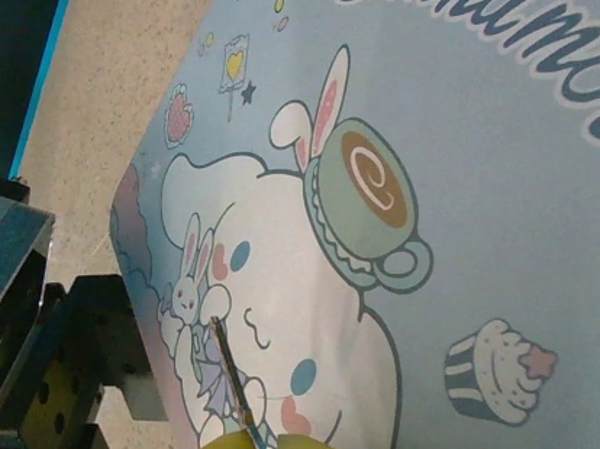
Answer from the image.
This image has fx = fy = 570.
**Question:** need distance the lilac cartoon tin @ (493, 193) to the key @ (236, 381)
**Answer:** 0.067 meters

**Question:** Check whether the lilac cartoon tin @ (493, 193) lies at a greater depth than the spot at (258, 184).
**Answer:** no

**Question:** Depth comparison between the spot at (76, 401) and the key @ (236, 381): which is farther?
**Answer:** the spot at (76, 401)

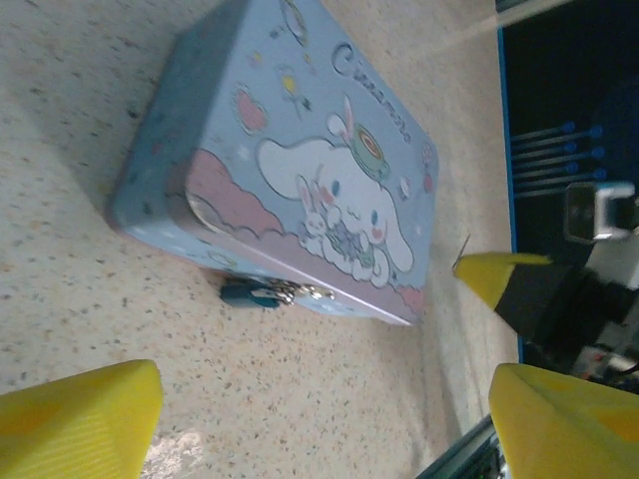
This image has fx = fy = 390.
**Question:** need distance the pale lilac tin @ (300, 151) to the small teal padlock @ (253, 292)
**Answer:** 0.080 meters

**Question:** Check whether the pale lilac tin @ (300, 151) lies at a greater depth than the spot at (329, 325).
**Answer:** no

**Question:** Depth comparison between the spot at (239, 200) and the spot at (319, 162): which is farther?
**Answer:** the spot at (319, 162)

